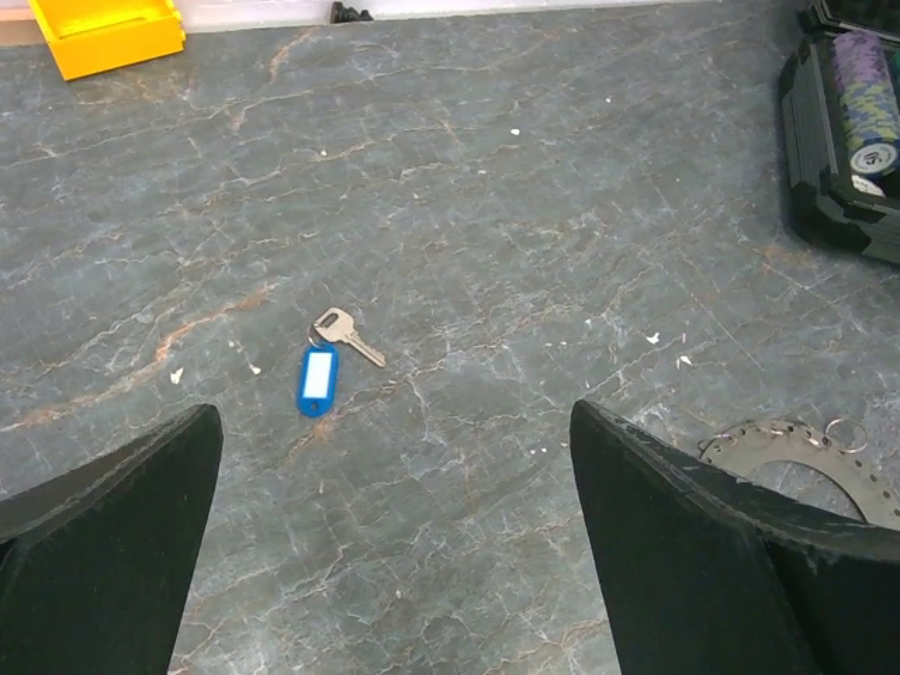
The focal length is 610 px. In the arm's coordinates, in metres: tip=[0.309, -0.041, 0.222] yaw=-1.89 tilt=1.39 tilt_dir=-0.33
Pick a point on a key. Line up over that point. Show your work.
Key: at (335, 324)
Spot straight below the gripper: (367, 561)
Error right in the picture ≈ -0.024 m
Error up in the picture ≈ 0.146 m
Picture right, in the arm's axes = (cos(yaw), sin(yaw)) = (cos(-1.89), sin(-1.89)) = (-0.314, -0.949)
Picture up, in the arm's axes = (-sin(yaw), cos(yaw)) = (0.949, -0.314)
Move = error right × picture right + error up × picture up = -0.024 × (-0.314, -0.949) + 0.146 × (0.949, -0.314) = (0.146, -0.023) m
New position = tip + move = (0.309, -0.041) + (0.146, -0.023) = (0.455, -0.064) m
Length of the move = √(0.146² + (-0.023)²) = 0.148 m
Lined up before moving (within 0.02 m)? 0.148 ≥ 0.02, so no
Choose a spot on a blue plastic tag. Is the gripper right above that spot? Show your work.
Blue plastic tag: at (318, 371)
Spot straight below the gripper: (367, 561)
Error right in the picture ≈ -0.033 m
Error up in the picture ≈ 0.109 m
Picture right, in the arm's axes = (cos(yaw), sin(yaw)) = (cos(-1.89), sin(-1.89)) = (-0.314, -0.949)
Picture up, in the arm's axes = (-sin(yaw), cos(yaw)) = (0.949, -0.314)
Move = error right × picture right + error up × picture up = -0.033 × (-0.314, -0.949) + 0.109 × (0.949, -0.314) = (0.114, -0.003) m
New position = tip + move = (0.309, -0.041) + (0.114, -0.003) = (0.423, -0.044) m
Length of the move = √(0.114² + (-0.003)²) = 0.114 m
Lined up (within 0.02 m)? 0.114 ≥ 0.02, so no
